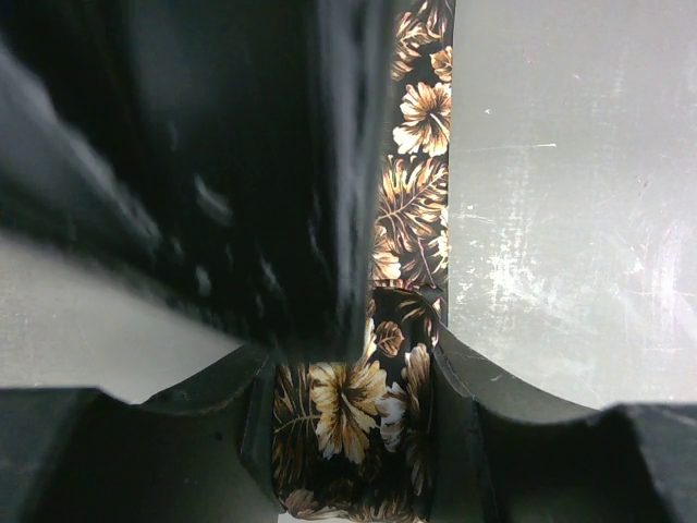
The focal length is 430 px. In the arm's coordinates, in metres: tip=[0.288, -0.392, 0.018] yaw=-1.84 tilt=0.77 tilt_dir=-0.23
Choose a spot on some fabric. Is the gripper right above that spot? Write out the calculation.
Fabric: at (352, 451)
Where the gripper would land: (357, 314)
Error right in the image ≈ 0.002 m
Error up in the image ≈ -0.024 m
Image right, in the arm's axes = (cos(yaw), sin(yaw)) = (cos(-1.84), sin(-1.84)) = (-0.266, -0.964)
Image up, in the arm's axes = (-sin(yaw), cos(yaw)) = (0.964, -0.266)
Move = error right × image right + error up × image up = 0.002 × (-0.266, -0.964) + (-0.024) × (0.964, -0.266) = (-0.024, 0.004) m
Target = tip + move = (0.288, -0.392) + (-0.024, 0.004) = (0.264, -0.388) m
Distance to move = √((-0.024)² + 0.004²) = 0.024 m
Lined up (within 0.02 m)? 0.024 ≥ 0.02, so no
